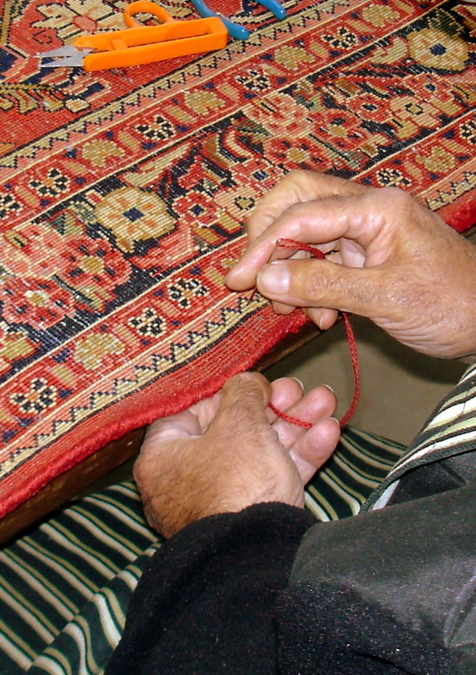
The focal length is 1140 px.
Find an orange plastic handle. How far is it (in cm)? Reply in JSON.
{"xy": [150, 40], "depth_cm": 72.2}
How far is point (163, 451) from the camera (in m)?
0.617
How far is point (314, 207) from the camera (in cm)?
60.4
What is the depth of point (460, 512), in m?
0.494
